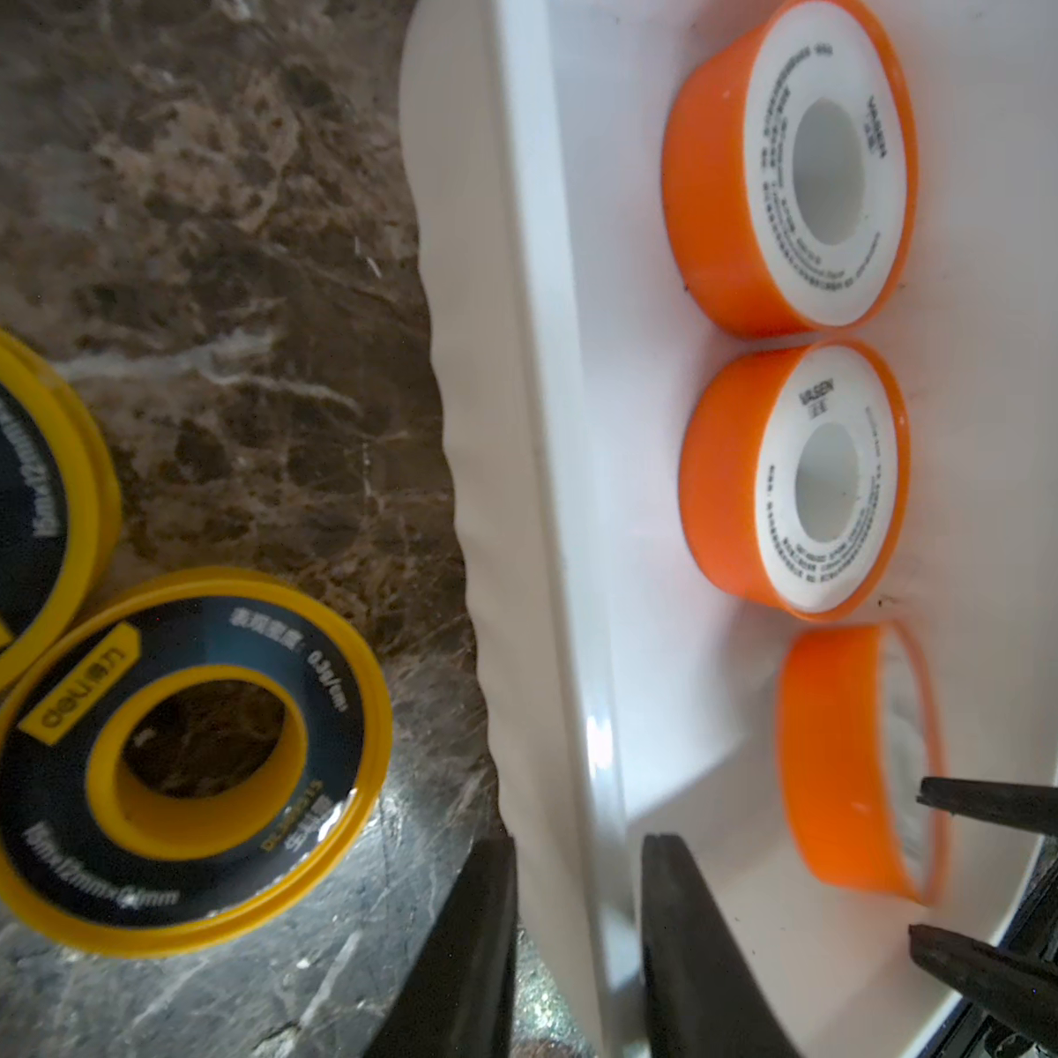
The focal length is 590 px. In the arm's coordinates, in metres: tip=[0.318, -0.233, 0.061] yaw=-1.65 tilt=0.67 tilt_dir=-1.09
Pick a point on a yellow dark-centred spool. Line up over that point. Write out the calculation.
Yellow dark-centred spool: at (133, 872)
Going straight down, the gripper lands at: (454, 738)
Gap right in the picture: about -0.059 m
Gap up in the picture: about 0.003 m
Picture right, in the arm's axes = (cos(yaw), sin(yaw)) = (cos(-1.65), sin(-1.65)) = (-0.079, -0.997)
Picture up, in the arm's axes = (-sin(yaw), cos(yaw)) = (0.997, -0.079)
Move = gap right * picture right + gap up * picture up = -0.059 * (-0.079, -0.997) + 0.003 * (0.997, -0.079) = (0.008, 0.059) m
Goal = tip + move = (0.318, -0.233) + (0.008, 0.059) = (0.326, -0.174) m
Distance to move = sqrt(0.008^2 + 0.059^2) = 0.060 m
Lined up before moving (within 0.02 m)? 0.060 >= 0.02, so no
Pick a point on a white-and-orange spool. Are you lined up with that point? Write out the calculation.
White-and-orange spool: at (791, 145)
Going straight down, the gripper lands at: (454, 738)
Gap right in the picture: about 0.074 m
Gap up in the picture: about 0.127 m
Picture right, in the arm's axes = (cos(yaw), sin(yaw)) = (cos(-1.65), sin(-1.65)) = (-0.079, -0.997)
Picture up, in the arm's axes = (-sin(yaw), cos(yaw)) = (0.997, -0.079)
Move = gap right * picture right + gap up * picture up = 0.074 * (-0.079, -0.997) + 0.127 * (0.997, -0.079) = (0.121, -0.084) m
Goal = tip + move = (0.318, -0.233) + (0.121, -0.084) = (0.439, -0.317) m
Distance to move = sqrt(0.121^2 + (-0.084)^2) = 0.147 m
Lined up (within 0.02 m)? 0.147 >= 0.02, so no
